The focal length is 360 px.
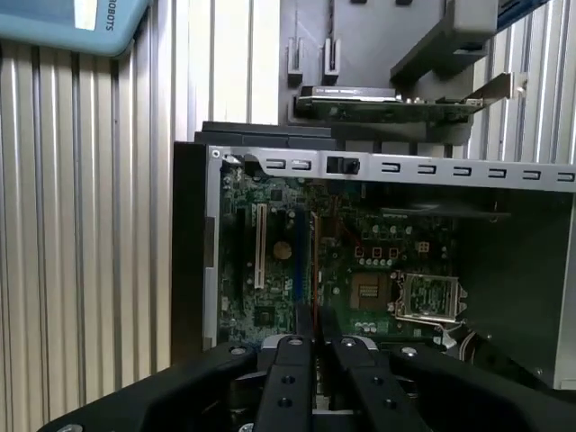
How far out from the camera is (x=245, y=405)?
105 mm

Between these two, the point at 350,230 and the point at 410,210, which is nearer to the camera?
the point at 410,210

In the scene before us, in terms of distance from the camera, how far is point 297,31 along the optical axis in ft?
1.177

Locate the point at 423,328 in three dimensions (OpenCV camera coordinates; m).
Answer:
(0.148, 0.118, 0.388)

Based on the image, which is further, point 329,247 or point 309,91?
point 329,247

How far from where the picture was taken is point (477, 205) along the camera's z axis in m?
0.236

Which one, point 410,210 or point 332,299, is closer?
point 410,210

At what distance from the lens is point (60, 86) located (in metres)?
0.362

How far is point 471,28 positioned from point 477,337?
12.27 inches

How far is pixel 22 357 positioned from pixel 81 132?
26.0 centimetres

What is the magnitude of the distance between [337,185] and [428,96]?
137mm

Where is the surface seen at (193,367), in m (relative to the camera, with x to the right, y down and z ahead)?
(-0.027, 0.042, 0.100)

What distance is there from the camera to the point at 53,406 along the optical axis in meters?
0.401

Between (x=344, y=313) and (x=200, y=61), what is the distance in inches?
12.01

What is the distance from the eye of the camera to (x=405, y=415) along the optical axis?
0.074 meters

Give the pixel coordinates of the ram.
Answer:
(305, 270)

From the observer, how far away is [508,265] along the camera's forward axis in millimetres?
298

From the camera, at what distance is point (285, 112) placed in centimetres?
36.7
